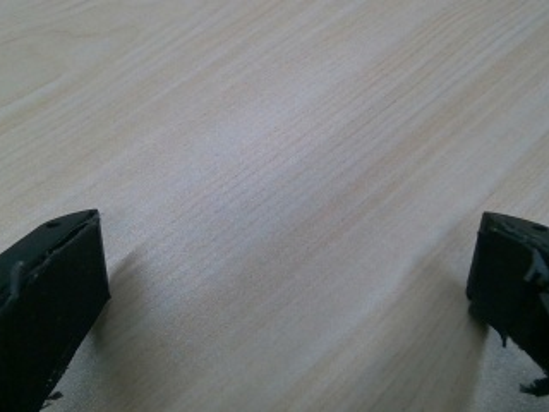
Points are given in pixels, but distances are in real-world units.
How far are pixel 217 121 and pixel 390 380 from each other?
94 mm

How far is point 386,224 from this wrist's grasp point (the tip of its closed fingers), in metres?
0.031

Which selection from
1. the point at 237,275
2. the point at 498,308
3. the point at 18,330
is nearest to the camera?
the point at 18,330

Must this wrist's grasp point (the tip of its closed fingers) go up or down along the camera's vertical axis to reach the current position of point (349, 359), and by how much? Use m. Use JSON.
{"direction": "down", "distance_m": 0.033}

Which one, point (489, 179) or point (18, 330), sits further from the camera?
point (489, 179)

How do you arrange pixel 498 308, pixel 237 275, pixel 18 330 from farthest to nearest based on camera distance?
pixel 237 275 → pixel 498 308 → pixel 18 330

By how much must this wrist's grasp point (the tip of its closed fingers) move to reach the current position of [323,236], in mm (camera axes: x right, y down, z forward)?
(11, 1, -2)

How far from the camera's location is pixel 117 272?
10.4 centimetres

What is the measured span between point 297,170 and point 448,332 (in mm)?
63

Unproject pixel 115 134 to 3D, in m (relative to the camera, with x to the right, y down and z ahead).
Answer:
(-0.054, -0.024, 0.123)

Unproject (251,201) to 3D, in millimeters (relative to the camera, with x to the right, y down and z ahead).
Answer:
(-7, -1, 115)

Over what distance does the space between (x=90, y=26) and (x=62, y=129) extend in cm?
5.0

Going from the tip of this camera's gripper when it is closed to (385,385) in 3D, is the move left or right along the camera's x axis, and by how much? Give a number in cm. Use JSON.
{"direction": "right", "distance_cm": 2.5}

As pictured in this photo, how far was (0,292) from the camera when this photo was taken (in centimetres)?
5.5

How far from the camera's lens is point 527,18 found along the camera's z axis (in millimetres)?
155

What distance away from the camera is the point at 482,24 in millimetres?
152

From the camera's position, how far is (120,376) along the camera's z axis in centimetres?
9.3

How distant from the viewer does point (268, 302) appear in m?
0.103

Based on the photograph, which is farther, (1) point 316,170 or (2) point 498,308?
(1) point 316,170

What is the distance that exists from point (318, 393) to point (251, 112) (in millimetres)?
89

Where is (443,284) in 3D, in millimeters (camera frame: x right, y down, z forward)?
(48, 22, 108)

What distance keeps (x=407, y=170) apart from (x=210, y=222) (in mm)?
65

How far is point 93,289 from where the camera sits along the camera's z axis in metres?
0.079

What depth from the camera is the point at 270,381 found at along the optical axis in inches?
3.73

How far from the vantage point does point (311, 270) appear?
10.7 centimetres

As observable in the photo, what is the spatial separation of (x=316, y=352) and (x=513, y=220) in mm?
56
